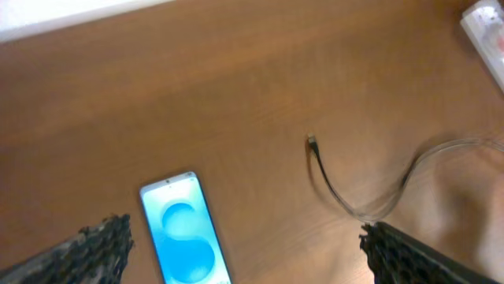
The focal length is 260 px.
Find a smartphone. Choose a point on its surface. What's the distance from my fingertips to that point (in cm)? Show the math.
Where the fingertips would meet: pixel (249, 233), depth: about 9.5 cm
Smartphone: pixel (179, 219), depth: about 32.2 cm
Ahead = object depth - fingertip depth = 32.2 - 9.5 = 22.7 cm
Right of the fingertips: about -9.1 cm
Down from the fingertips: about 6.3 cm
Straight-line distance = sqrt(ahead^2 + right^2 + down^2) = sqrt(22.7^2 + (-9.1)^2 + 6.3^2) = 25.3 cm
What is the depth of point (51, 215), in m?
0.306
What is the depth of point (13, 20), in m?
0.331
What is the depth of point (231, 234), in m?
0.333
